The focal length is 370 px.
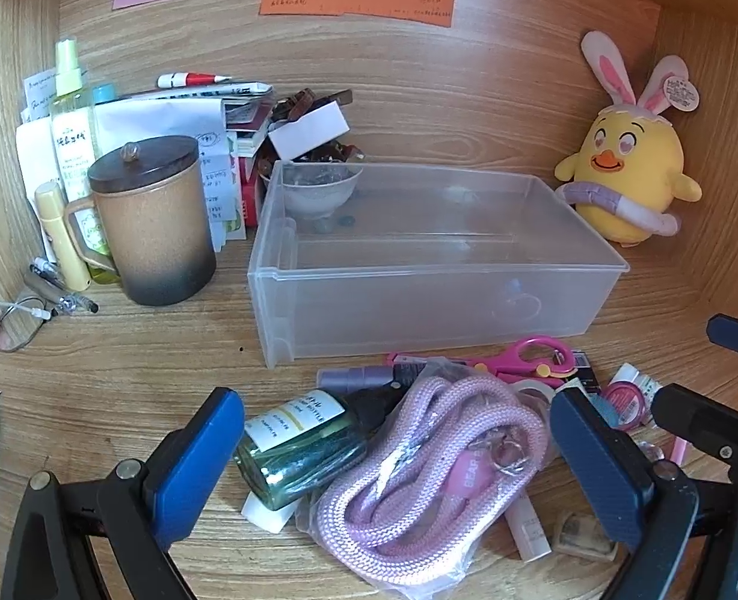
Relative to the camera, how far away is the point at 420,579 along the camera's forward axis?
0.123 metres

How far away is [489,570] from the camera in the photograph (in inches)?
5.55

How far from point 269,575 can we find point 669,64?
2.094ft

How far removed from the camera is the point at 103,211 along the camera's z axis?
0.204m

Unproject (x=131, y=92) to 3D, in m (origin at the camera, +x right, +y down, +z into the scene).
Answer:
(-0.280, -0.232, 0.310)

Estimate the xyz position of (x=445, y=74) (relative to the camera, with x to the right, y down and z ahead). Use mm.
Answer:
(84, -260, 362)

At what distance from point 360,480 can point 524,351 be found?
155mm

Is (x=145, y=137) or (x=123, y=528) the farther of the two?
(x=145, y=137)

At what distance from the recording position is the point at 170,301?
0.263 meters

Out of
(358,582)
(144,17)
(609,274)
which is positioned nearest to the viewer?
(358,582)

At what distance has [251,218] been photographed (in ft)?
1.098

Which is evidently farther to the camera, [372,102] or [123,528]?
[372,102]

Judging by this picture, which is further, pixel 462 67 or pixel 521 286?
pixel 462 67

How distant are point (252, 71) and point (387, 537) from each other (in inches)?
16.67

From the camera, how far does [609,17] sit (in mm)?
300

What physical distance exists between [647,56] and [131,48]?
0.677m

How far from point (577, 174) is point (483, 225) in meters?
0.171

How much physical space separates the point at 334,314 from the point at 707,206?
46.6 centimetres

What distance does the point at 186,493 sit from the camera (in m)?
0.073

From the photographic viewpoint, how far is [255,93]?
265 millimetres

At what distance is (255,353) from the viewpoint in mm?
243

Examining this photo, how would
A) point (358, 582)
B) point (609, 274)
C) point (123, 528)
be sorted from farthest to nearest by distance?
point (609, 274), point (358, 582), point (123, 528)

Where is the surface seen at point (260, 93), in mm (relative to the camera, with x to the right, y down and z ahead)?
(-95, -172, 267)
